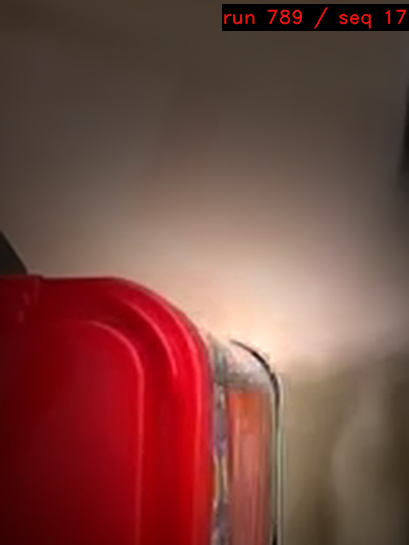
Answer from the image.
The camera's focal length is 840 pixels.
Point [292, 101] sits 25.4cm from the camera.
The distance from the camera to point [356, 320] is 23.1cm.
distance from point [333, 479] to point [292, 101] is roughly 12.4cm
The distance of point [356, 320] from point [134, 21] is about 11.6cm.
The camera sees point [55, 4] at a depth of 27.7cm.
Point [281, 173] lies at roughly 24.7cm from the camera.
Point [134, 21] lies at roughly 27.0cm from the camera.
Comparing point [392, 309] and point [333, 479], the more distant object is point [392, 309].
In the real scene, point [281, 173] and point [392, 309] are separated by 5.0cm, point to point.
